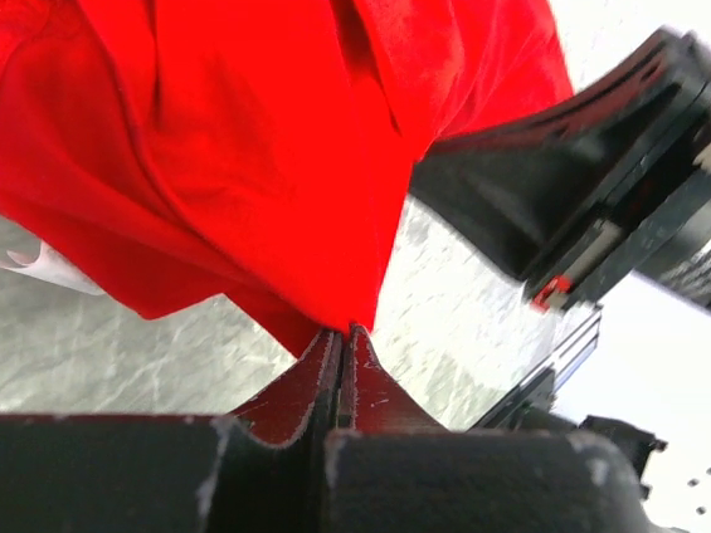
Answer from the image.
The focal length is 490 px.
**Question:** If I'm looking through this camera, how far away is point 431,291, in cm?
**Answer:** approximately 36.8 centimetres

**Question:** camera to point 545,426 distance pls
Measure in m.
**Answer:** approximately 0.512 metres

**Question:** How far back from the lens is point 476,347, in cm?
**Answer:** approximately 44.6 centimetres

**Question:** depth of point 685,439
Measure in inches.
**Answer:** approximately 27.8 inches

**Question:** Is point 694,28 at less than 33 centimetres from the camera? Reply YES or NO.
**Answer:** NO

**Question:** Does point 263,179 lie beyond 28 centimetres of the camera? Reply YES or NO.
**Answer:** NO

